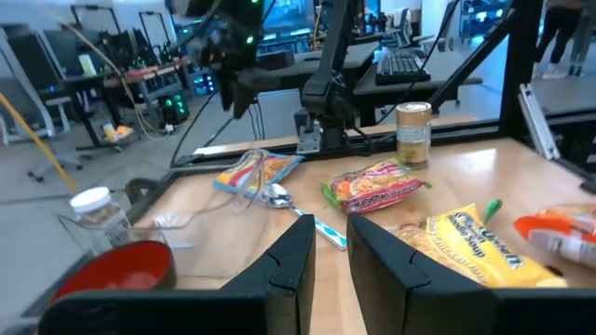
<question>After a 180-degree roll of the camera about its lens axis, is the white-lidded jar near [102, 220] pictured to the right or left of the Maruchan ramen noodle packet near [373, 187]?
1) left 2) right</question>
<answer>2)</answer>
<question>Measured horizontally, which side edge of the photo is a longer distance from the white-lidded jar near [102, 220]: right or left?
1) left 2) right</question>
<answer>2)</answer>
